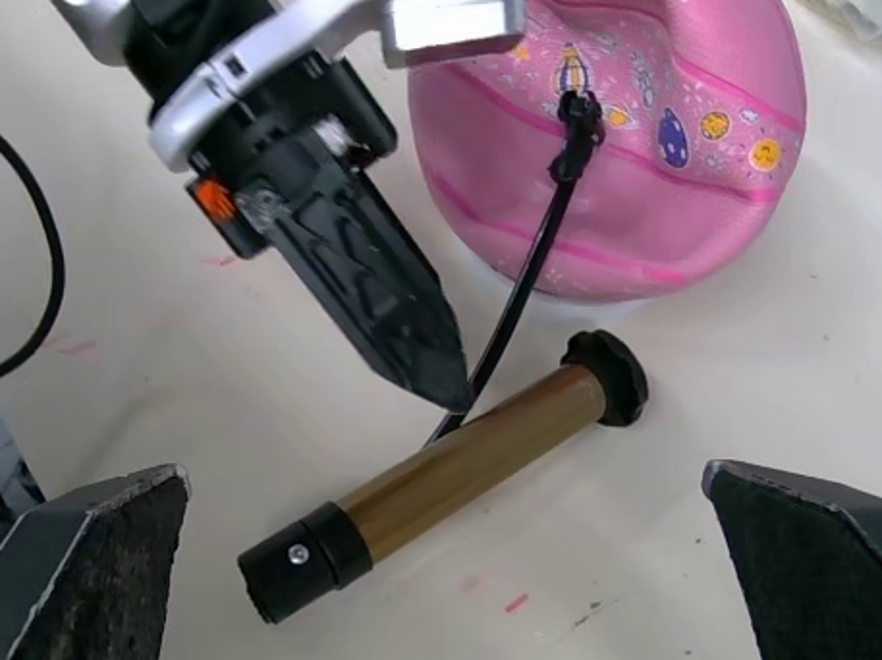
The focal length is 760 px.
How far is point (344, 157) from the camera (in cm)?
20.8
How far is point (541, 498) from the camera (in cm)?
32.7
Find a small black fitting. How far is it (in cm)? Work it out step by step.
Location: (603, 354)
Endpoints: (581, 334), (638, 419)
Size in pixels = sqrt((638 - 581)^2 + (419 - 334)^2) = 102 px
Real size ≈ 4.6 cm
Distance = focal length * real size / size in pixels = 760 * 4.6 / 102 = 34.3 cm
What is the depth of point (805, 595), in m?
0.081
